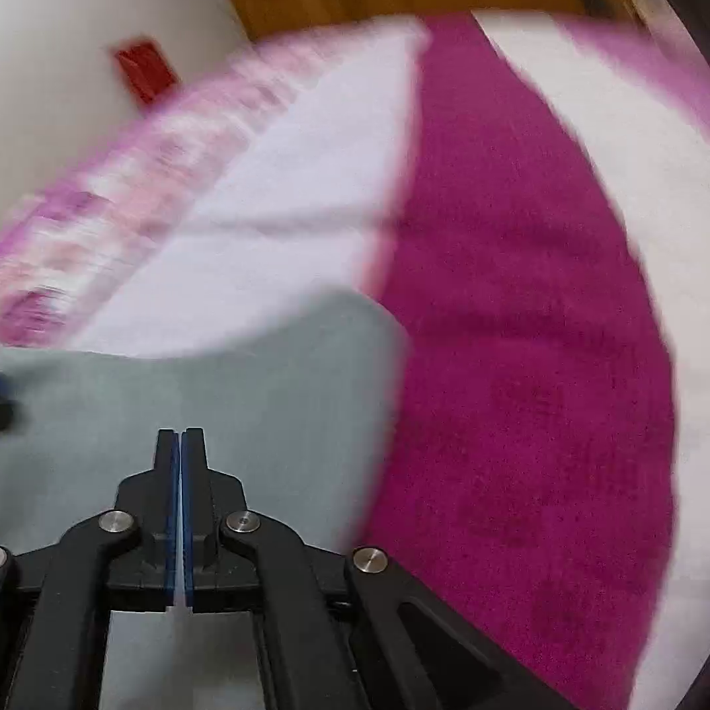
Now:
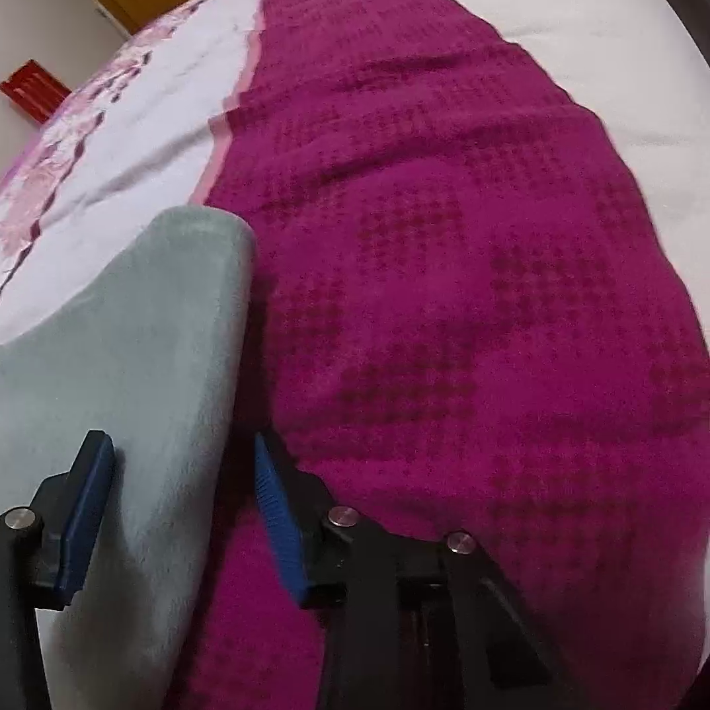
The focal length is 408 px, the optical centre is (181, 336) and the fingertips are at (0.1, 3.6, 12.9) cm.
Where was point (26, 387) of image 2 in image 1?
[167, 410]
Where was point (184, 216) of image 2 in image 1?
[354, 304]
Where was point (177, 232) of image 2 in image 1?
[347, 318]
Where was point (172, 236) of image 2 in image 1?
[341, 320]
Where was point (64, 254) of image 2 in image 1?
[201, 276]
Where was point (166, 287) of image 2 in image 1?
[331, 370]
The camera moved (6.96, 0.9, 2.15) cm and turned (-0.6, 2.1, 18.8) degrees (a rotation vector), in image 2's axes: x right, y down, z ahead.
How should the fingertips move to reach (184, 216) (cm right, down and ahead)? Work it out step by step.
Same point in image 1: (354, 304)
Lens distortion: too large to triangulate
Depth ≈ 14.1 cm
Right of the camera ≈ 0.1 cm
Down from the camera ≈ -4.3 cm
Offset = (right, down, depth) - fingertips = (0.1, -4.3, 14.1) - (0.1, 3.6, 12.9) = (0.0, -7.9, 1.2) cm
Would closing now pinch that exact spot? no
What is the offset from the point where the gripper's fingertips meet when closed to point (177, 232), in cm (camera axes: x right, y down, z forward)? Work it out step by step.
Same point in image 1: (347, 318)
Lens distortion: too large to triangulate
Depth ≈ 14.0 cm
Right of the camera = (x - centre x) · depth / focal length = (177 - 181) · 14.0 / 408 = -0.1 cm
Down from the camera = (y - centre y) · depth / focal length = (232 - 336) · 14.0 / 408 = -3.6 cm
Offset = (right, down, depth) - fingertips = (-0.1, -3.6, 14.0) - (0.1, 3.6, 12.9) = (-0.2, -7.2, 1.1) cm
Would closing now pinch that exact spot? no
